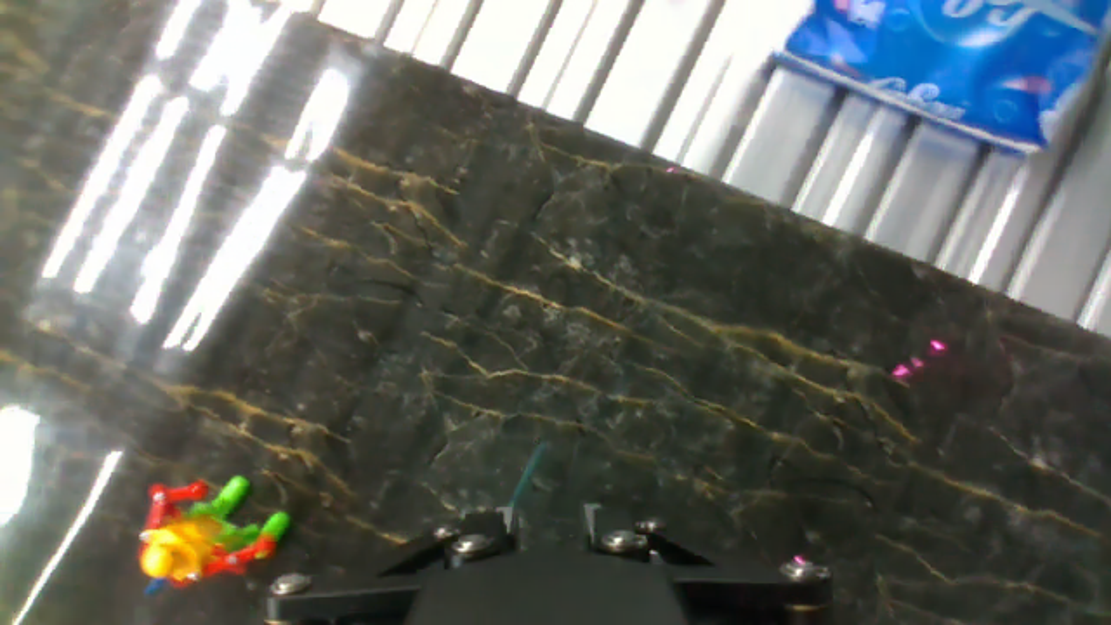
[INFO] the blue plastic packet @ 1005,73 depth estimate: 0.358 meters
